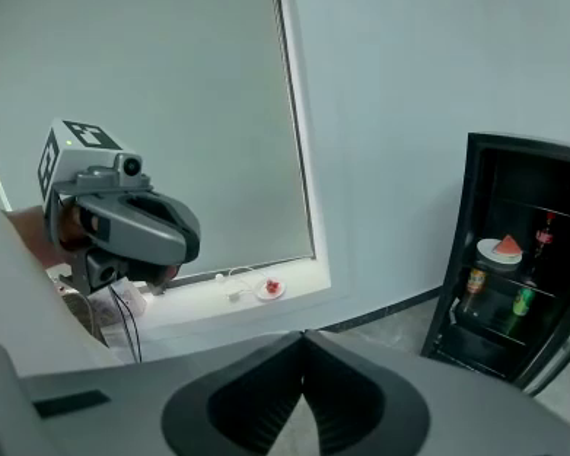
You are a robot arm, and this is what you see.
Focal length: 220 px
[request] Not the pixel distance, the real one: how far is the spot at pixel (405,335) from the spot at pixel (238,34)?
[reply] 157.0 cm.
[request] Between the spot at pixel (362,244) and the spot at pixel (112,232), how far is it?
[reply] 92.4 cm.
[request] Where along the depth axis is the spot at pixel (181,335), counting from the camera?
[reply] 96.7 cm.
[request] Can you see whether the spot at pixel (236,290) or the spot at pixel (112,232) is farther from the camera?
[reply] The spot at pixel (236,290).
